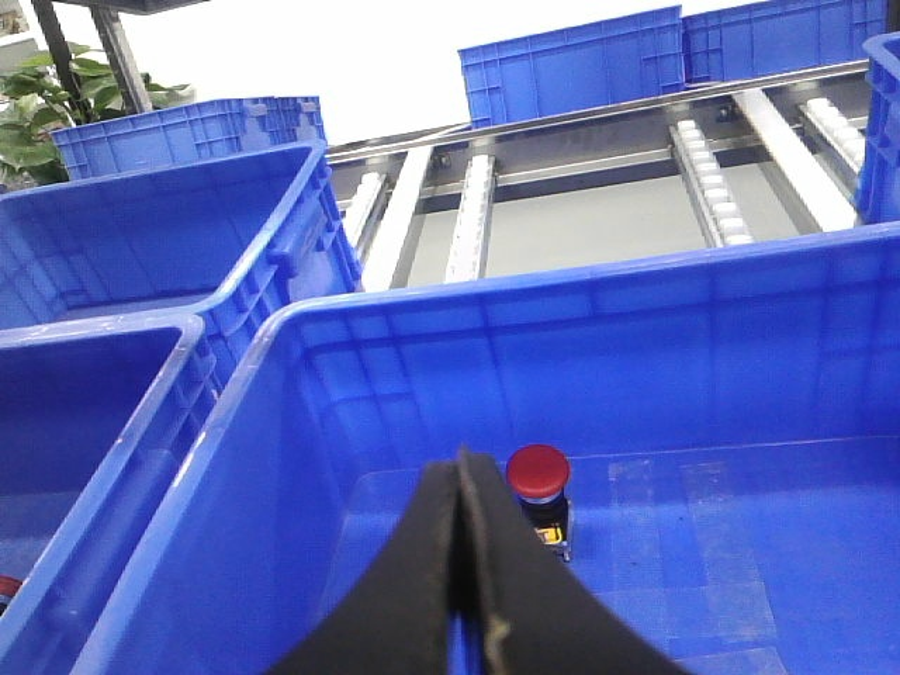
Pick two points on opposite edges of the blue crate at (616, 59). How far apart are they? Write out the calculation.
True span ~ 42.1 cm
Edges: (465, 88), (681, 48)
Span in pixels = sqrt((681 - 465)**2 + (88 - 48)**2) = 220 px
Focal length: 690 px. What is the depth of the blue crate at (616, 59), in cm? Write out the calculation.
Distance from the camera = focal length * true span / span in pixels = 690 * 42.1 / 220 = 132.0 cm
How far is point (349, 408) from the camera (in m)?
0.51
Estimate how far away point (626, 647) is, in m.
0.06
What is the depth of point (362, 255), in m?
0.91
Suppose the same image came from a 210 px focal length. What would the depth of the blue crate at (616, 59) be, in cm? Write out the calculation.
Distance from the camera = focal length * true span / span in pixels = 210 * 42.1 / 220 = 40.2 cm
